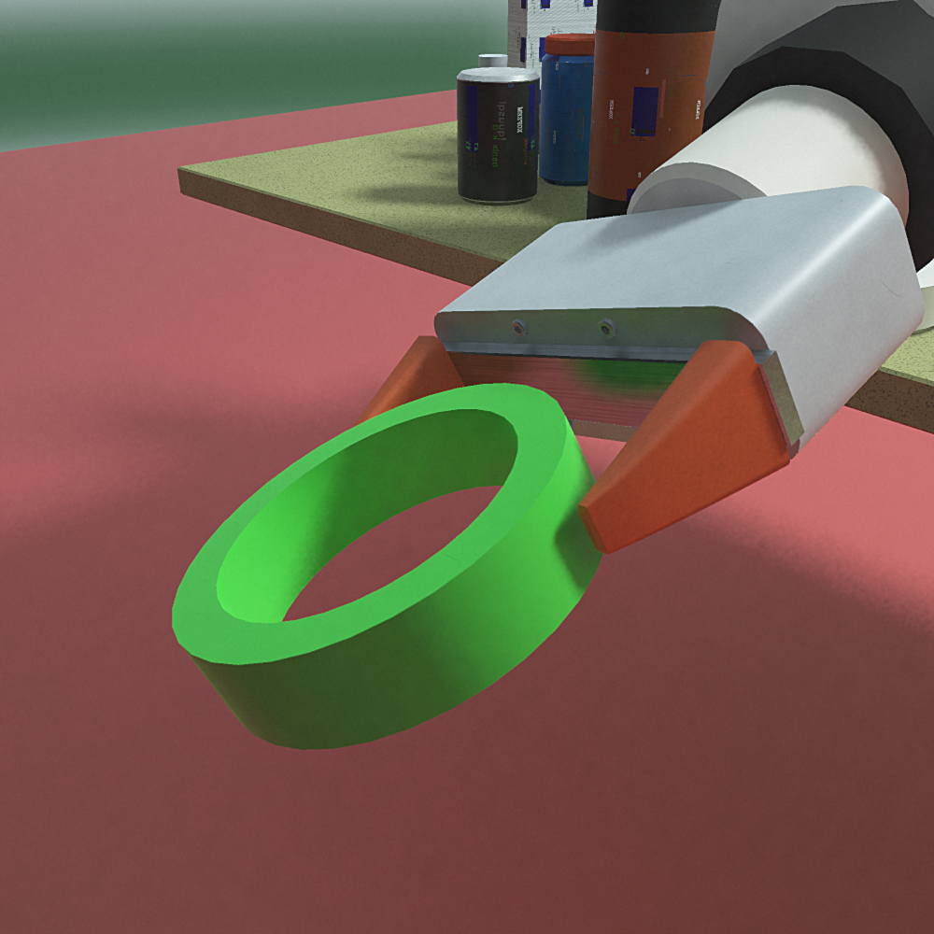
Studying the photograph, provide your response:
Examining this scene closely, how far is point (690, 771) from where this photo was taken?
3.850ft

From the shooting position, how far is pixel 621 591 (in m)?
1.497

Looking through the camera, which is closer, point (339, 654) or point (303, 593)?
point (339, 654)

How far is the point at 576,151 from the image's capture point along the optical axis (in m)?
0.926

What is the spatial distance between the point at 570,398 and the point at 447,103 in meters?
6.144

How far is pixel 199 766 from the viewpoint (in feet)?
3.895

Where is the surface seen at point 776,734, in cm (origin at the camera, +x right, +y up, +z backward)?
(39.1, -33.8, -122.6)

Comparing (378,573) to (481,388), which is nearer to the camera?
(481,388)

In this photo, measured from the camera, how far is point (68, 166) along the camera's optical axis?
438.0cm

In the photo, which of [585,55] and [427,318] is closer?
[585,55]

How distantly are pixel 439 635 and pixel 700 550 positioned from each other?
1.473 m

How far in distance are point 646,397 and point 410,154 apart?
0.937 meters

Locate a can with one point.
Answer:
[498,134]

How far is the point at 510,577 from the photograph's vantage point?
18.2cm

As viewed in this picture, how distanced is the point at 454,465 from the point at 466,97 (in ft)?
2.210

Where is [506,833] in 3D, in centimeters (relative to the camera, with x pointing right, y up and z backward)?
(4.5, -41.3, -109.4)

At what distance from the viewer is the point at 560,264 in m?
0.272

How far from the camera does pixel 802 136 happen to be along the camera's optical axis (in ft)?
0.847
